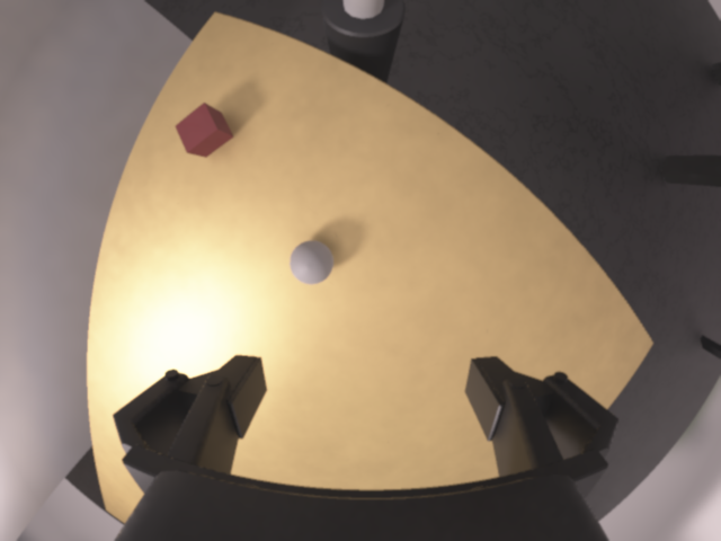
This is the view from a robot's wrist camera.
1. If the hand keeps moving straight where it points, how far until the fingertips are level with the surface at [535, 210], in centimeters? Just the number.
22
2. The block vs. the ball — which is nearer the gripper?
ball
3. Give the horizontal offset in the image from the fingertips to the surface at [341, 354]. (in centimeters) Just the number. Use signs: + is right.
-3
4. If the gripper were to line up with the surface at [535, 210], would it shift left or right?
right
5. How far left/right must the TCP travel to sit in line with the surface at [326, 276], in centimeters? Just the number. Positive means right.
-4
6. How far ahead along the tool axis is the surface at [341, 354] from the TCP, in centimeters? Just the number.
22
